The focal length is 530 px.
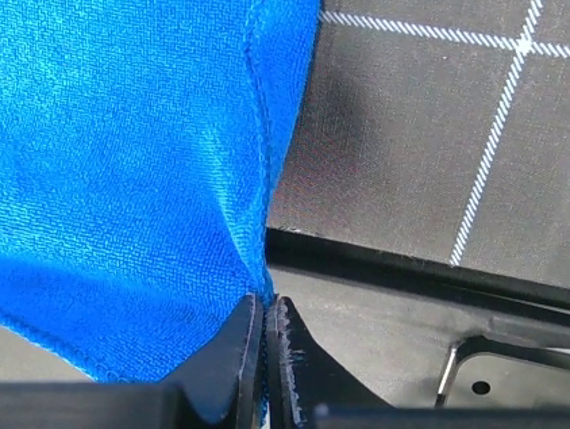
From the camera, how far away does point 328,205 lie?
18.0 centimetres

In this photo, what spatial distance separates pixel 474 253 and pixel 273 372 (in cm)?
11.0

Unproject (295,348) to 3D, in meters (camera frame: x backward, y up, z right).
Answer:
(-0.100, -0.026, 0.002)

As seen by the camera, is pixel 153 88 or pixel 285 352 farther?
pixel 153 88

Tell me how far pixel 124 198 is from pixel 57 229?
0.030 meters

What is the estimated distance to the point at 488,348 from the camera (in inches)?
7.07

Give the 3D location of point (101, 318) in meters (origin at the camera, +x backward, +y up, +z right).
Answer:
(-0.177, -0.036, -0.063)

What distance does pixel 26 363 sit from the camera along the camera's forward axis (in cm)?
23.8

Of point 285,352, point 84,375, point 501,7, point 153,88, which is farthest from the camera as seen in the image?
point 84,375

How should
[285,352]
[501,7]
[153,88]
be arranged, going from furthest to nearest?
1. [153,88]
2. [501,7]
3. [285,352]

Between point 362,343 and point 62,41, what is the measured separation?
0.148m

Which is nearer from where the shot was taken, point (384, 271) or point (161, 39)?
point (161, 39)

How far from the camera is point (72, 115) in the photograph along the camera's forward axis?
180 millimetres

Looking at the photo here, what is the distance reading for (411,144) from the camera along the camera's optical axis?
16.6 centimetres

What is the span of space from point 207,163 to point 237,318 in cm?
6.5

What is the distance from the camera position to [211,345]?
101mm

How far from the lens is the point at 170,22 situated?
16.3cm

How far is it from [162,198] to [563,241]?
0.130m

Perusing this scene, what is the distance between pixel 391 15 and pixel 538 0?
38 mm

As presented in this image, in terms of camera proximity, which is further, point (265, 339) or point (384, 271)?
point (384, 271)

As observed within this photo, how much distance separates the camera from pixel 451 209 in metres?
0.171

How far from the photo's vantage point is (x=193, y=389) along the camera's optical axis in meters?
0.079

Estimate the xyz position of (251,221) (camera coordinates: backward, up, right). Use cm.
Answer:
(-14.6, -0.2, -0.9)
